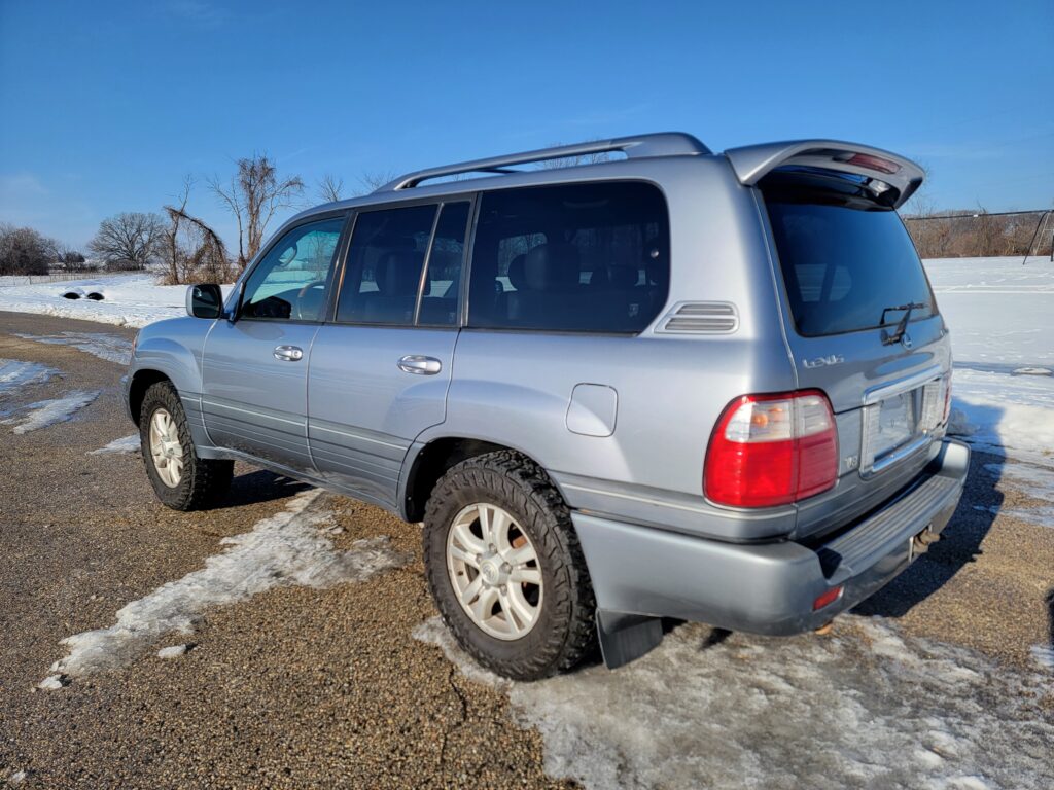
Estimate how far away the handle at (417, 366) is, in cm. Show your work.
Endpoints: (398, 363), (441, 367)
Real size ≈ 16.2 cm
Size in the image = sqrt((441 - 398)^2 + (367 - 363)^2) = 43 px
Focal length ≈ 730 px
Depth = focal length * real size / size in the image = 730 * 16.2 / 43 = 275.0 cm
